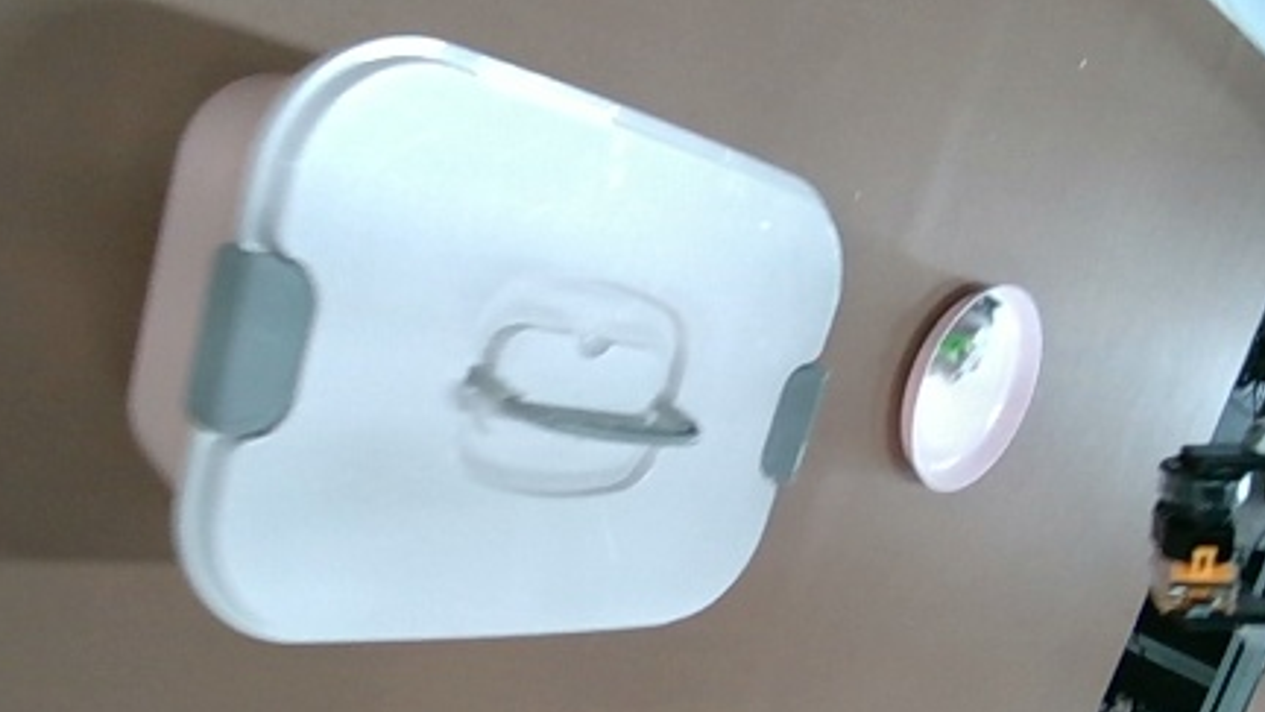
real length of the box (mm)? 336
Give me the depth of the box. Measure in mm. 427
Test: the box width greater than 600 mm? Nope.
